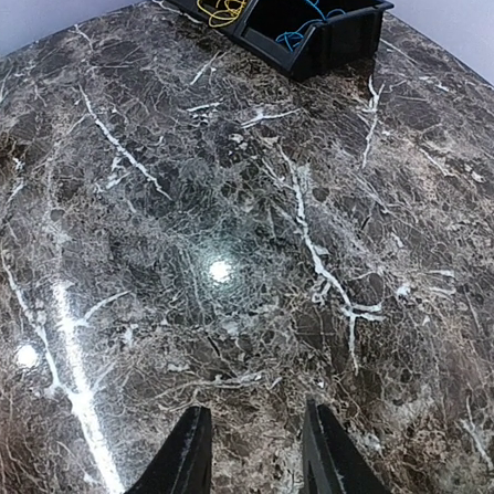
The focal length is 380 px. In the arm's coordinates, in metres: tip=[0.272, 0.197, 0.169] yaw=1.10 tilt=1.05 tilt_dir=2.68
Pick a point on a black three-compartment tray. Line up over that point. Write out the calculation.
Black three-compartment tray: at (340, 40)
Where the gripper would land: (261, 445)
Gap right in the picture ≈ 0.100 m
Gap up in the picture ≈ 0.418 m
Picture right, in the arm's axes = (cos(yaw), sin(yaw)) = (cos(1.10), sin(1.10)) = (0.454, 0.891)
Picture up, in the arm's axes = (-sin(yaw), cos(yaw)) = (-0.891, 0.454)
Move = gap right × picture right + gap up × picture up = 0.100 × (0.454, 0.891) + 0.418 × (-0.891, 0.454) = (-0.327, 0.279) m
Target = tip + move = (0.272, 0.197) + (-0.327, 0.279) = (-0.055, 0.476) m
Distance to move = √((-0.327)² + 0.279²) = 0.430 m
Already lined up (within 0.02 m)? 0.430 ≥ 0.02, so no
